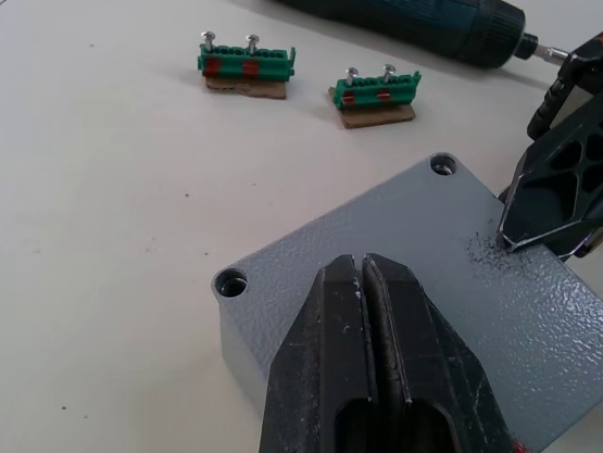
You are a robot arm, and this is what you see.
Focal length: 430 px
Would you say the surface at <344, 366> or the surface at <439, 186> is farther from the camera? surface at <439, 186>
depth from camera for the surface at <558, 352>
[cm] Digits only. 9.5
Is the surface at <324, 289> nearer to the camera than the surface at <237, 426>, or the other way round? surface at <324, 289>
What's the range from the camera to the surface at <223, 419>? [cm] Digits only. 13.8
Kindly provide the distance between the surface at <324, 289> and the surface at <558, 352>. [cm] Digits only. 6.0
Give the 3D distance separating the surface at <453, 79> and the surface at <223, 419>. [cm] Digits only. 23.4
Roughly how far is the surface at <344, 366> from the surface at <237, 426> in the actual scene? [cm] Digits only. 9.2
Give me the depth of the surface at <453, 79>. [cm] Digits only. 26.5
